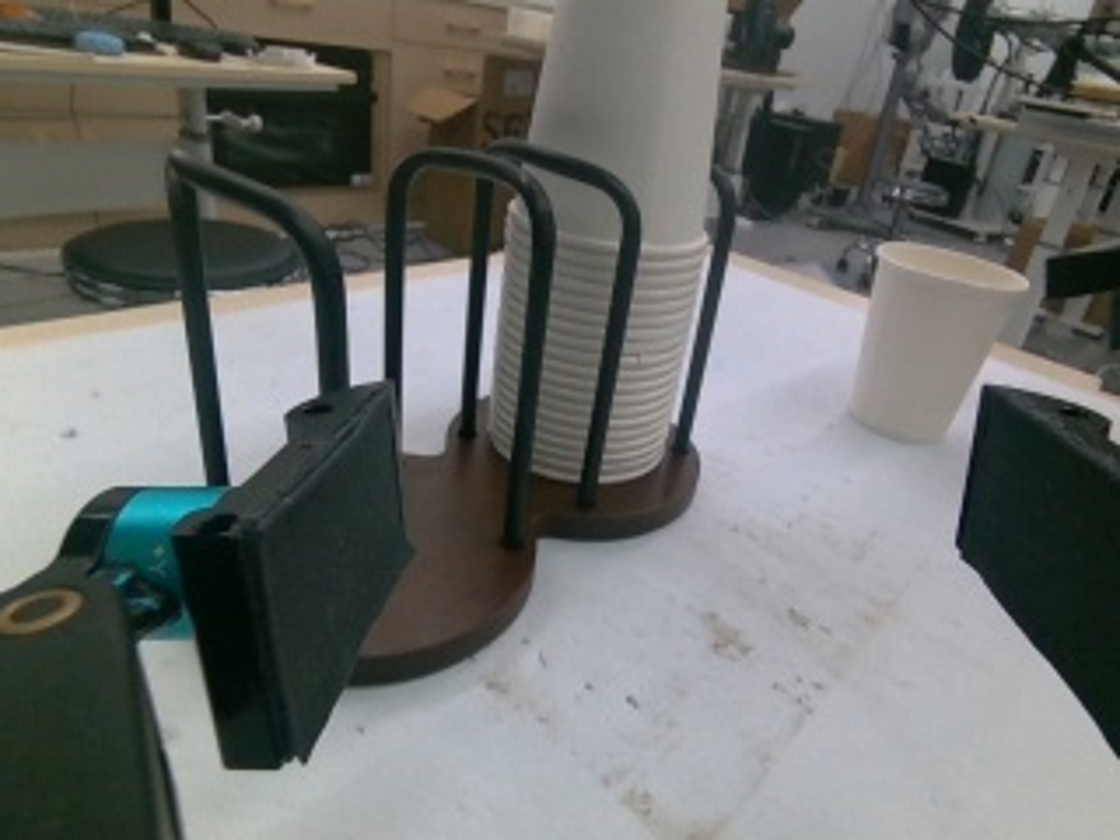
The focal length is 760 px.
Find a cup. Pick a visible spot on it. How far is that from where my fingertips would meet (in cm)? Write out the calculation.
Where the fingertips would meet: at (681, 470), depth ≈ 11.4 cm
Cup: at (946, 295), depth ≈ 35.8 cm
Forward = object depth - fingertip depth = 35.8 - 11.4 = 24.4 cm
Right of the fingertips ≈ 14.6 cm
Down from the fingertips ≈ -6.6 cm
Straight-line distance = sqrt(forward^2 + right^2 + down^2) = sqrt(24.4^2 + 14.6^2 + (-6.6)^2) = 29.2 cm
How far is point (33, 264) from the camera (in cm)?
202.6
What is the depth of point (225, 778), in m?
0.18
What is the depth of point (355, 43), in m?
2.60
